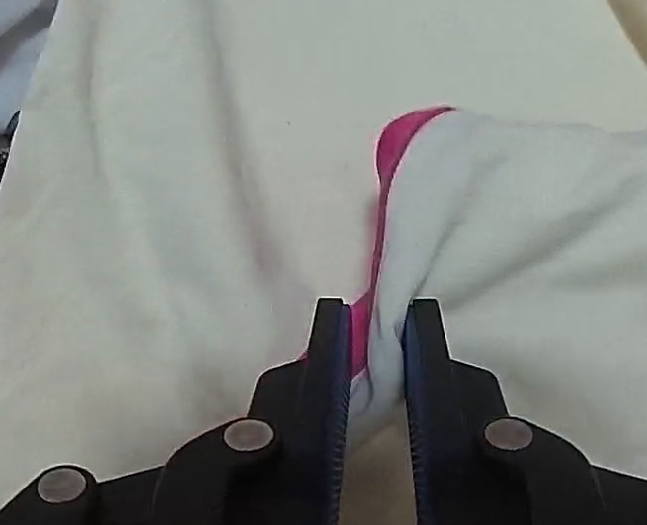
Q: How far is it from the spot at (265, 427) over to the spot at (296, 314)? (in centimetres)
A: 6.3 centimetres
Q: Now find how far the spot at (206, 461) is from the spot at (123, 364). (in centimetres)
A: 6.6 centimetres
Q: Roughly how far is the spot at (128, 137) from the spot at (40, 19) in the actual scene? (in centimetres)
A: 4.7 centimetres
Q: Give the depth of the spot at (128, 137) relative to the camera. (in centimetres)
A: 14.9 centimetres
